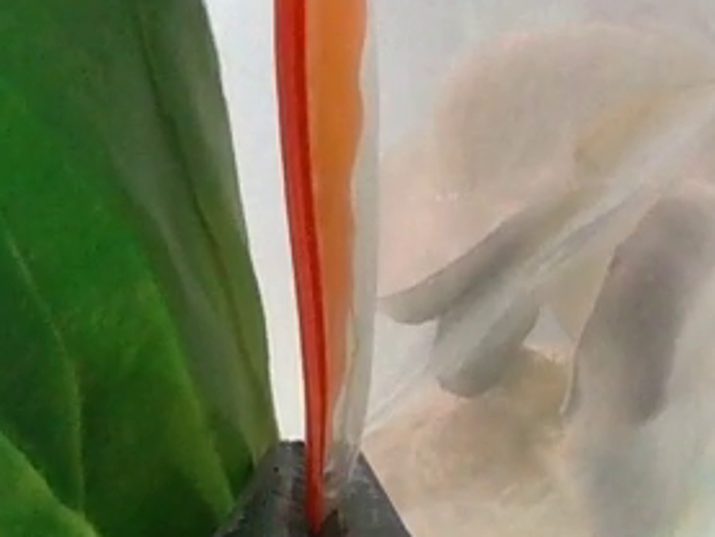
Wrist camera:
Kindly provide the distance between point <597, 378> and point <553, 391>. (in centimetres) 1.4 centimetres
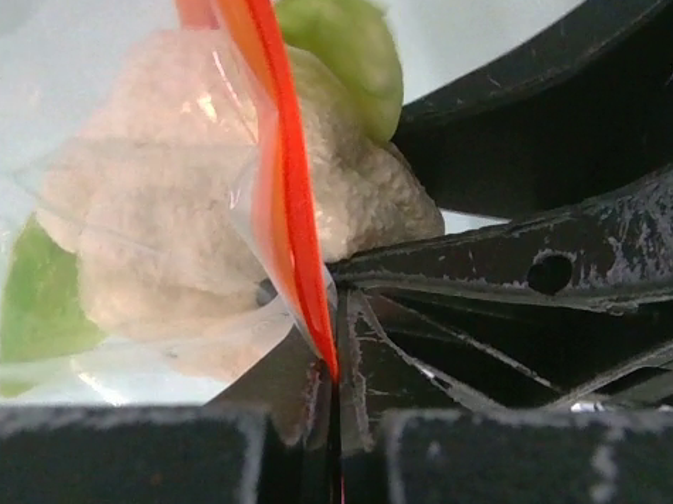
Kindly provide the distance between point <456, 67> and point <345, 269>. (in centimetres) 33.7 centimetres
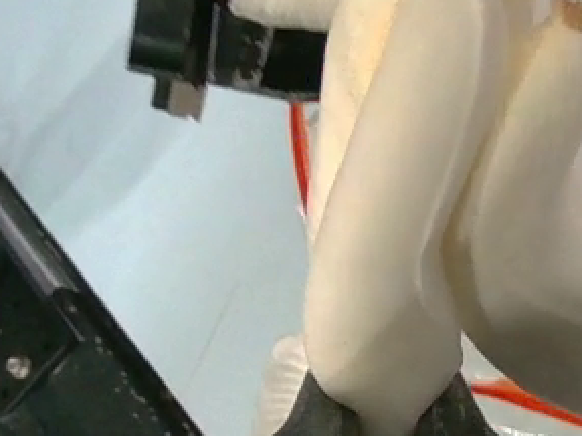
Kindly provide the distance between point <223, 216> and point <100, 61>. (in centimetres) 16.1 centimetres
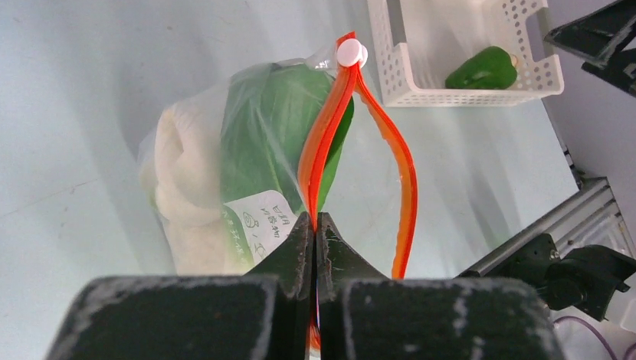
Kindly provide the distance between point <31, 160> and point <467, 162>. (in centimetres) 55.9 centimetres
